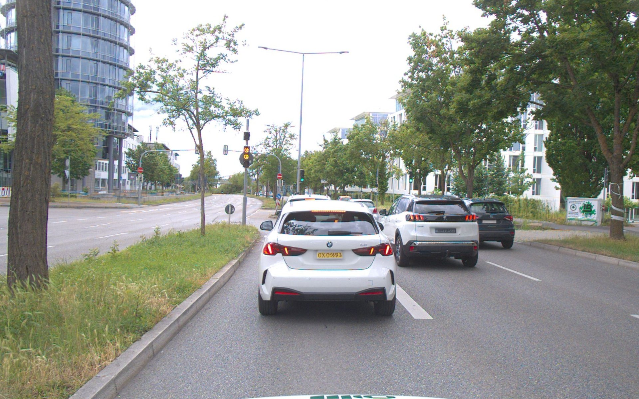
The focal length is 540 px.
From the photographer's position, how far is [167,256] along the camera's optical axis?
36.2 ft

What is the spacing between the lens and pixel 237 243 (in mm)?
14057

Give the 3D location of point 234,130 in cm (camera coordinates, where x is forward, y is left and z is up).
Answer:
(1513, 254, 177)

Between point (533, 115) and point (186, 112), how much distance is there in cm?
1353

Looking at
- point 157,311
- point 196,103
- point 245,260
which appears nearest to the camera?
point 157,311

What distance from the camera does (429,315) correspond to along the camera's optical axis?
7065mm

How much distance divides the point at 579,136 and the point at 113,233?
2728cm

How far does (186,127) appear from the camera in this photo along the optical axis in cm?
1596

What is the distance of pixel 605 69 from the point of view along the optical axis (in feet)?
54.5

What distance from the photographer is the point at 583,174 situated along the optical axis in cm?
3138

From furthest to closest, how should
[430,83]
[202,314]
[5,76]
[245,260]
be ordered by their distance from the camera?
[5,76] → [430,83] → [245,260] → [202,314]

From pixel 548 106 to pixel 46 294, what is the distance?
690 inches

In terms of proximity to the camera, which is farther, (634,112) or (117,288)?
(634,112)

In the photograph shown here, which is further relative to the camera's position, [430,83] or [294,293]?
[430,83]

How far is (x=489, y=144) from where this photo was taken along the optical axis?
32.4 meters

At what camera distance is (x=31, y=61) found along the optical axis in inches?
241

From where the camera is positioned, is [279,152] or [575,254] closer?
[575,254]

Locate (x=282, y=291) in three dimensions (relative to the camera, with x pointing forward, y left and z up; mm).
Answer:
(6470, 511, -1099)

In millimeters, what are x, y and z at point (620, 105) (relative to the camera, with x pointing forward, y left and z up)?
(17202, -9480, 2764)

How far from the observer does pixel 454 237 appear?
11.0 metres

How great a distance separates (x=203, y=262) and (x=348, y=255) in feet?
15.0

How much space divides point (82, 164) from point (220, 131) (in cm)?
5605

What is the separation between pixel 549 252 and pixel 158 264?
11.5 m
